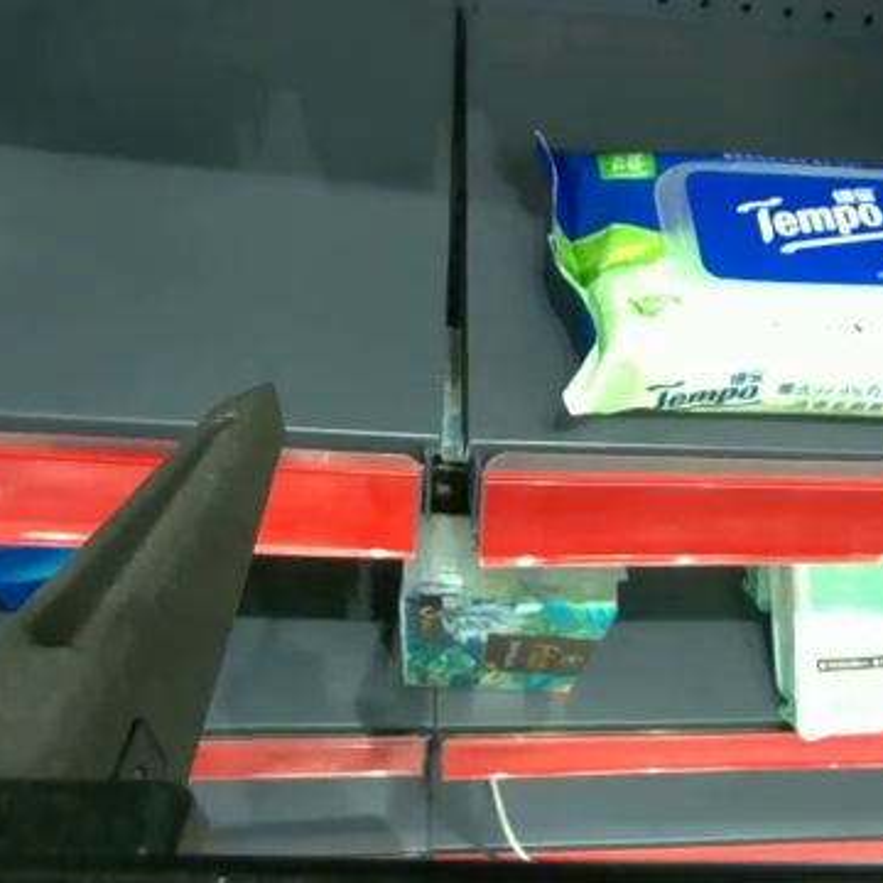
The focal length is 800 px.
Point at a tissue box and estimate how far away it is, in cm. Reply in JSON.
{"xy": [504, 626], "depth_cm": 51.1}
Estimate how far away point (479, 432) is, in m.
0.285
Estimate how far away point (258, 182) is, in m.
0.341
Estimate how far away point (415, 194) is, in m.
0.351
